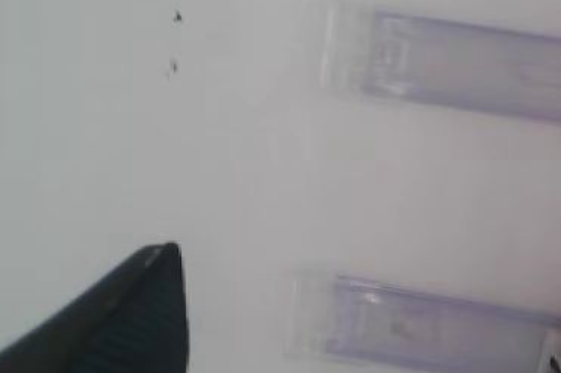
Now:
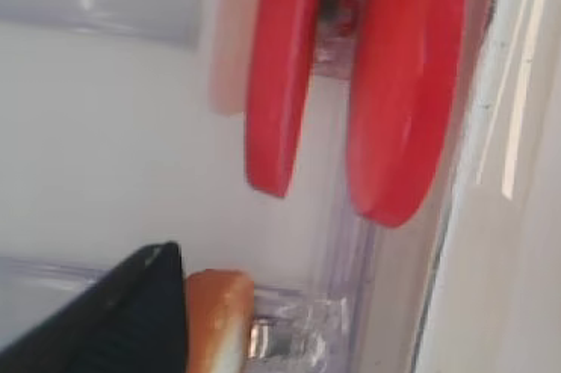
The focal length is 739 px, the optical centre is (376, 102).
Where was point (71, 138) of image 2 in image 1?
[507, 200]
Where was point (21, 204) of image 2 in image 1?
[459, 252]
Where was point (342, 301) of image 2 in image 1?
out of view
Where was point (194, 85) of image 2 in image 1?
out of view
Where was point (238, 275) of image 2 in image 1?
out of view
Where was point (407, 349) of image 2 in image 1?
out of view
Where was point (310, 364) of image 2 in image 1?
out of view
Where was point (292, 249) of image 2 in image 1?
out of view
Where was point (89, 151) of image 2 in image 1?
[519, 212]
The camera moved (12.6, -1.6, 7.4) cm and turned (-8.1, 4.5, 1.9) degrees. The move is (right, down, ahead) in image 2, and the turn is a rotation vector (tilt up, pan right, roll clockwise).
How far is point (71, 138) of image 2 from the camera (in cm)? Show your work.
Same point in image 1: (507, 200)
Lens distortion: small
Corrected for the turn = (507, 200) rotated by (8.1, -4.5, -1.9) degrees = (448, 91)
Parallax in x = 448 − 71 = 377 px
Pixels from centre = 448 − 376 = 72 px
Depth = (focal length × move right − pixels from centre × move ahead) ÷ parallax = (739 × 12.6 − 72 × 7.4) ÷ 377 = (9311.4 − 532.8) ÷ 377 = 8778.6 ÷ 377 = 23.3 cm
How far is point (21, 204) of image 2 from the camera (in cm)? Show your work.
Same point in image 1: (459, 252)
Lens distortion: small
Corrected for the turn = (459, 252) rotated by (8.1, -4.5, -1.9) degrees = (403, 143)
Parallax in x = 403 − 21 = 382 px
Pixels from centre = 403 − 376 = 27 px
Depth = (focal length × move right − pixels from centre × move ahead) ÷ parallax = (739 × 12.6 − 27 × 7.4) ÷ 382 = (9311.4 − 199.8) ÷ 382 = 9111.6 ÷ 382 = 23.9 cm
